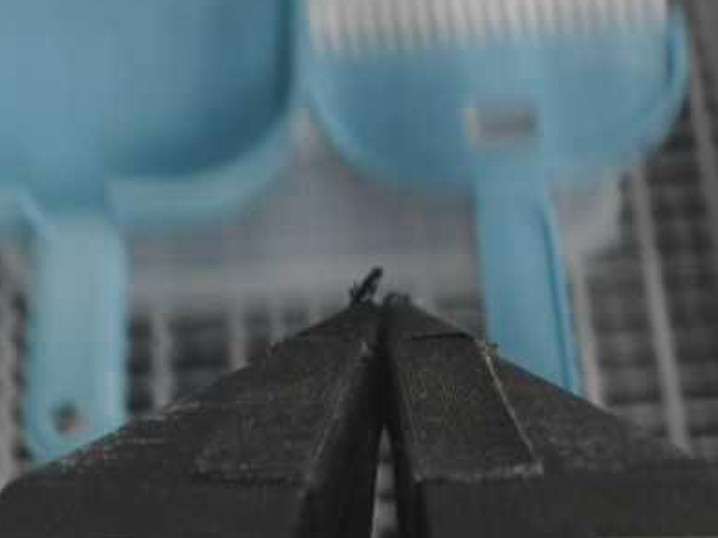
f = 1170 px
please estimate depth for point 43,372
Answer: Maybe 13.1 inches.
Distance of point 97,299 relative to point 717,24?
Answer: Around 11.0 inches, point to point.
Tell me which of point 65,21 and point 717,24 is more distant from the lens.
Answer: Point 717,24 is more distant.
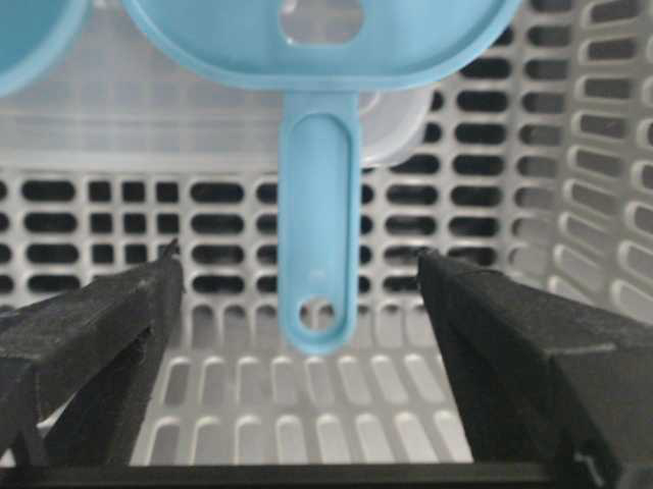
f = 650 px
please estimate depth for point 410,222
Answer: Maybe 11.7 inches.
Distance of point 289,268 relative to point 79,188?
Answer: Around 4.9 inches, point to point.
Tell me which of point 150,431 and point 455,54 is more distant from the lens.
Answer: Point 150,431 is more distant.
